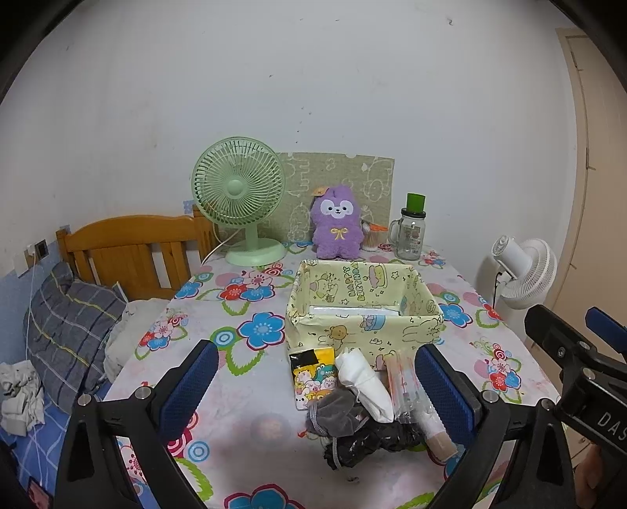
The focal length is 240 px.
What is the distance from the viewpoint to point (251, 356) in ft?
1.099

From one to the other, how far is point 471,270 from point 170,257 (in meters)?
1.161

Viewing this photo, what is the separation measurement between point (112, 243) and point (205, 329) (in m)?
0.731

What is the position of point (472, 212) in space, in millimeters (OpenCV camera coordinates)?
(577, -225, 735)

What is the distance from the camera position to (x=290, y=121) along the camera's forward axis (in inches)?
23.89

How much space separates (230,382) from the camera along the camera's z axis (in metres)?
0.288

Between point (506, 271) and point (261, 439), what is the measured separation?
2.956 feet

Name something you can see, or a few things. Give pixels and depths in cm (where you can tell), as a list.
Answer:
- grey pouch [336,410]: 20.9 cm
- beige tube [437,435]: 19.4 cm
- cartoon tissue pack [313,376]: 25.6 cm
- clear plastic sleeve [407,387]
- yellow cartoon box [364,309]
- crinkly black bag [376,438]: 18.8 cm

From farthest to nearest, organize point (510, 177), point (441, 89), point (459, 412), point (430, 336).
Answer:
point (510, 177) → point (441, 89) → point (430, 336) → point (459, 412)

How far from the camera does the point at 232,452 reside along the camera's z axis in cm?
19.7

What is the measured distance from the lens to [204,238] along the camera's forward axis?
71.1 centimetres

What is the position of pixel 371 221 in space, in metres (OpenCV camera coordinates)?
(0.180, -0.169, 0.754)

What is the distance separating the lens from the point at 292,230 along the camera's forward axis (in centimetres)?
76.1

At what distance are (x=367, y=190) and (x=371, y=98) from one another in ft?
0.988

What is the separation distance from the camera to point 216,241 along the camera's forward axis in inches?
28.83

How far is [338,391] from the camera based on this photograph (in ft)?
0.773

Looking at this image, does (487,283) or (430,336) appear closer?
(430,336)

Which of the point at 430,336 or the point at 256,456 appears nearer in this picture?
the point at 256,456
